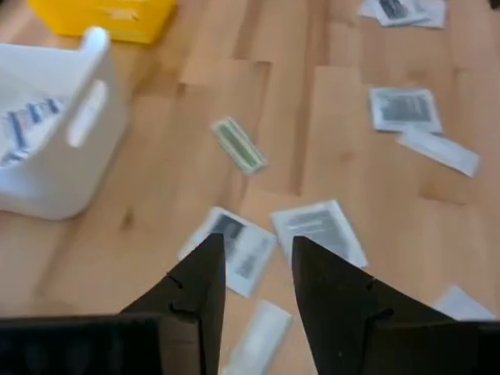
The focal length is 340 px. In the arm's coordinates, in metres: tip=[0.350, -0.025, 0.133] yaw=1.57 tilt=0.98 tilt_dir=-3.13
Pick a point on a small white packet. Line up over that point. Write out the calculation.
Small white packet: pixel (438, 147)
Spot straight below the gripper: (251, 338)
Gap right in the picture: about 0.159 m
Gap up in the picture: about 0.144 m
Picture right, in the arm's axes = (cos(yaw), sin(yaw)) = (cos(1.57), sin(1.57)) = (0.001, 1.000)
Picture up, in the arm's axes = (-sin(yaw), cos(yaw)) = (-1.000, 0.001)
Move = gap right * picture right + gap up * picture up = 0.159 * (0.001, 1.000) + 0.144 * (-1.000, 0.001) = (-0.144, 0.159) m
Target = tip + move = (0.350, -0.025) + (-0.144, 0.159) = (0.206, 0.134) m
Distance to move = sqrt((-0.144)^2 + 0.159^2) = 0.215 m
Lined up before the move (within 0.02 m)? 0.215 >= 0.02, so no
